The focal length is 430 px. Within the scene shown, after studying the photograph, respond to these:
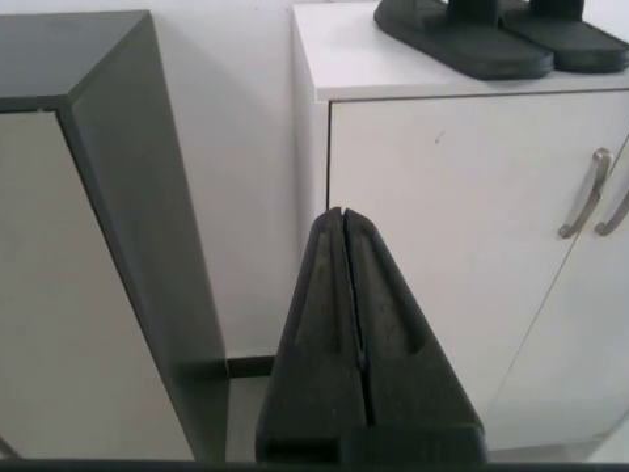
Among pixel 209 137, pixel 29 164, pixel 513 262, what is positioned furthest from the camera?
pixel 209 137

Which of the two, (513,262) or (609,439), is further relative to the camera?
(609,439)

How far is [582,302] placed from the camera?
0.913 ft

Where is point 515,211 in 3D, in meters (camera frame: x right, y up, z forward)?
(0.103, 0.012, 0.222)

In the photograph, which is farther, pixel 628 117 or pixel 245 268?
pixel 245 268

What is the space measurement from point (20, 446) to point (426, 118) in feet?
1.225

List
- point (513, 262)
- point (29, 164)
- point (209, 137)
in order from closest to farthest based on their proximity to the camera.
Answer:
point (29, 164), point (513, 262), point (209, 137)

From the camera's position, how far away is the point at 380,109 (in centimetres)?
17.6

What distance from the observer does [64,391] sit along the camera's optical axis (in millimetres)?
283

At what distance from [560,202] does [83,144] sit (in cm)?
22.7

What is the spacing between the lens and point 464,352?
0.299 metres

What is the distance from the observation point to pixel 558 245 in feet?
0.795

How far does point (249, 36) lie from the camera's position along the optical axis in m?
0.295

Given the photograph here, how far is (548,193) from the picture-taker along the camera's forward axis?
0.216 metres

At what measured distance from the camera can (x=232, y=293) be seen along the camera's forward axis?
1.531 feet

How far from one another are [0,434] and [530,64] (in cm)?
40.8

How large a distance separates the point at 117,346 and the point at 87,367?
31 mm

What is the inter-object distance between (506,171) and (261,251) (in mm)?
272

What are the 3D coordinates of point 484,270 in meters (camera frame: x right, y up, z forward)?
(0.098, -0.020, 0.249)

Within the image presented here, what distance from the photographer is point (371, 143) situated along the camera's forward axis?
0.188 m

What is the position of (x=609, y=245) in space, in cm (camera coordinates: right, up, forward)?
(16.8, -0.6, 24.5)
